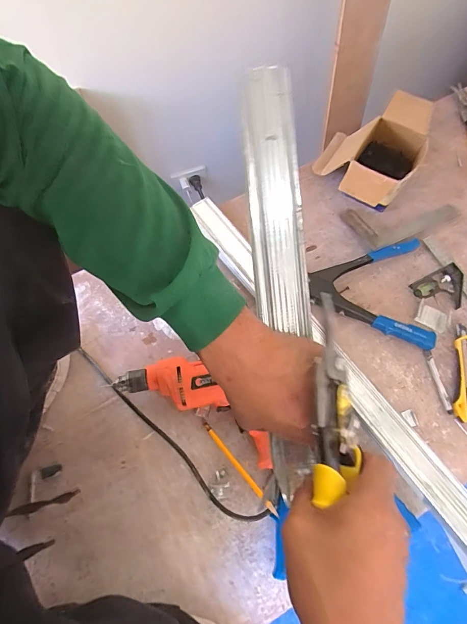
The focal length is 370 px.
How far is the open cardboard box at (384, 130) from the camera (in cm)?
66.0
